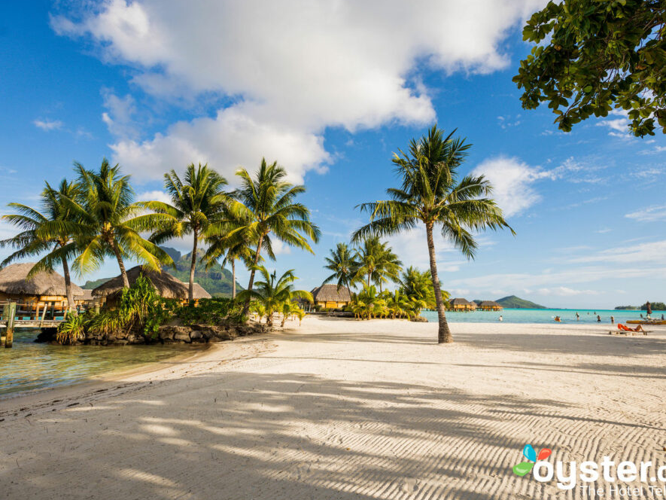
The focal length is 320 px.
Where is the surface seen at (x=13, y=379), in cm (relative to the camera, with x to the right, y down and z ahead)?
(-690, 282, 716)

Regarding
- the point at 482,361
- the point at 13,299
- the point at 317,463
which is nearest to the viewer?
the point at 317,463

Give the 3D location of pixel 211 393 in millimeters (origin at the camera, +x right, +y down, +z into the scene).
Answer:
(-1678, 2001, 4511)

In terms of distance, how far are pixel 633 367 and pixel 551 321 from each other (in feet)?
131

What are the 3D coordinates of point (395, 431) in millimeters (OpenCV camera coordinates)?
(604, 1743, 3038)

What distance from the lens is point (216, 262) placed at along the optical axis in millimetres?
24429

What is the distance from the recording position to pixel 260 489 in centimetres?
214

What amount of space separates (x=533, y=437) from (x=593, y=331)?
64.7 ft

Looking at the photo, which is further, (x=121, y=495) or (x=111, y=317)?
(x=111, y=317)

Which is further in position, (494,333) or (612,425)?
(494,333)

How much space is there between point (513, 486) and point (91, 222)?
752 inches

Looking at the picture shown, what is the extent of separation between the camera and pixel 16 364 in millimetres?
9269

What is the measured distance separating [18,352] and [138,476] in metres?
13.9

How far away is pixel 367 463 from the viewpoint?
247 cm

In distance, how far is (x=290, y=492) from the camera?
6.88 ft

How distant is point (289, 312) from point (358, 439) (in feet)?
50.2

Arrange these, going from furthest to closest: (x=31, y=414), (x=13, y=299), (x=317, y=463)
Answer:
1. (x=13, y=299)
2. (x=31, y=414)
3. (x=317, y=463)

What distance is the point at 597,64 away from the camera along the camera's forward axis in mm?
2593

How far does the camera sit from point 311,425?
3.24 m

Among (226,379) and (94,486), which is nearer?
(94,486)

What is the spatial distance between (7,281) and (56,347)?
1482 centimetres

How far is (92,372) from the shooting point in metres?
7.78

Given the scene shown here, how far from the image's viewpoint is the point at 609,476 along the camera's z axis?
2.25 meters
